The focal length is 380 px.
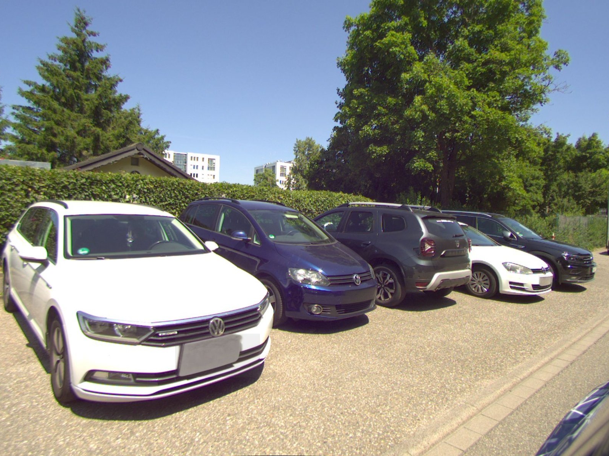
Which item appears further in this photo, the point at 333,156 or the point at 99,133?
the point at 333,156

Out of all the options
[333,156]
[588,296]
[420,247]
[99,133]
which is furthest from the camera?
[333,156]

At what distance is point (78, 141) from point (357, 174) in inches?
616

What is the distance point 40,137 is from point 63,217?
59.5 ft

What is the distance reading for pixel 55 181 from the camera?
7055 millimetres

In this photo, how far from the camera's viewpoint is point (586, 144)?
187 feet

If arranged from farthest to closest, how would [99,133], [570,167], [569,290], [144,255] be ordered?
[570,167] > [99,133] > [569,290] > [144,255]

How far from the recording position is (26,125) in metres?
18.8

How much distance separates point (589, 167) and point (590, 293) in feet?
196

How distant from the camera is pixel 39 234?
15.5 ft

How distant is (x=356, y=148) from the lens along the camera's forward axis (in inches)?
769

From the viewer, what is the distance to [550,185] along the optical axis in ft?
180

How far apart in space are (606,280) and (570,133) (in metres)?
53.6

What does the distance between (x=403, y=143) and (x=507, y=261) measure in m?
10.9

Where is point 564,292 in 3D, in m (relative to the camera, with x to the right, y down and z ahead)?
(5.75, 1.37, 8.83)

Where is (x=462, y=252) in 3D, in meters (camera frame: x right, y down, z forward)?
(2.57, 0.38, 6.38)

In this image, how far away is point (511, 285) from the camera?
292 inches

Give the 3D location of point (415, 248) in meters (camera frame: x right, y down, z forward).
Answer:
(1.73, 0.31, 6.04)

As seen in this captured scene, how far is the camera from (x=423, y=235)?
19.6 ft

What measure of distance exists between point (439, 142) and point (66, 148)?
18.5 meters

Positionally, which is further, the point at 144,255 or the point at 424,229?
the point at 424,229

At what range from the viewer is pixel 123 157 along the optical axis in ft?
34.1

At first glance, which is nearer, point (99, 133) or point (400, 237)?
point (400, 237)
